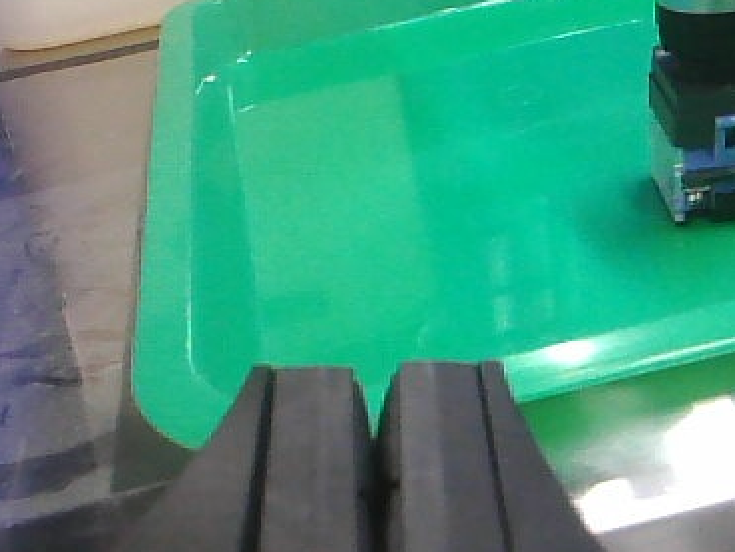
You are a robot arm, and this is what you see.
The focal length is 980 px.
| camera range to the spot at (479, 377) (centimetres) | 11 |
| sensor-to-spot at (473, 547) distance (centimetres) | 8 |
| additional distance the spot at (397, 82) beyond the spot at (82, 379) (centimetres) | 14 |
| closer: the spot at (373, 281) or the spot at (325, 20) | spot at (373, 281) |
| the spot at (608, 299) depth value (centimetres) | 25 |
